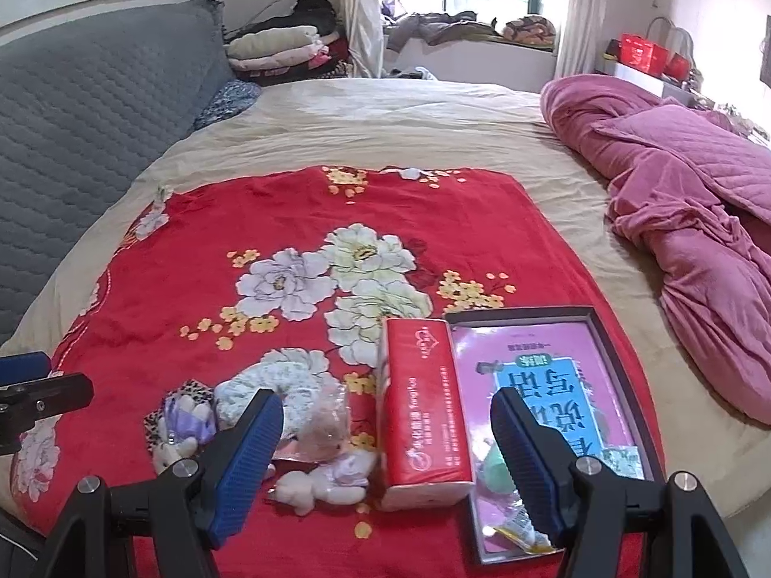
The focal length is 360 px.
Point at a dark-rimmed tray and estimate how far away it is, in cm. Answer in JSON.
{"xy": [623, 375], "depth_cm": 38.1}
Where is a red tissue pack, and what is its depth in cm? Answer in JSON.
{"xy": [423, 417], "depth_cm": 30.0}
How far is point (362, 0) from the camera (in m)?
1.826
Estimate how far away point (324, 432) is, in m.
0.318
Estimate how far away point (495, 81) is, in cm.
251.4
